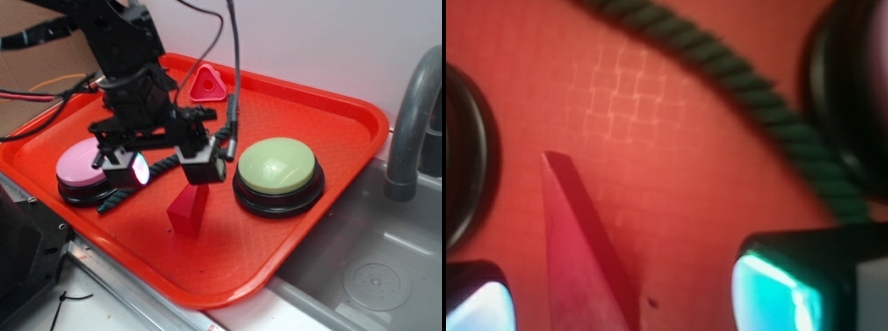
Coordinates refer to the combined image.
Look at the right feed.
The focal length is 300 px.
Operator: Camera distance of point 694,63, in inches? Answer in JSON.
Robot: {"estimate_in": 4.3}
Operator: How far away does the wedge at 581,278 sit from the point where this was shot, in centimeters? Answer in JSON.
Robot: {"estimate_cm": 7.3}
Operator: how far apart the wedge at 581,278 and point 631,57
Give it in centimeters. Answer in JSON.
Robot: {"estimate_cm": 8.0}
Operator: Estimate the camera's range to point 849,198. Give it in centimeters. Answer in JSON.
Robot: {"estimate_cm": 10.5}
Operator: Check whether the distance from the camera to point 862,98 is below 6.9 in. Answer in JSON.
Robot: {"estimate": true}
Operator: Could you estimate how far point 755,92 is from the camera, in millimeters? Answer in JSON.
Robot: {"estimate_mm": 103}
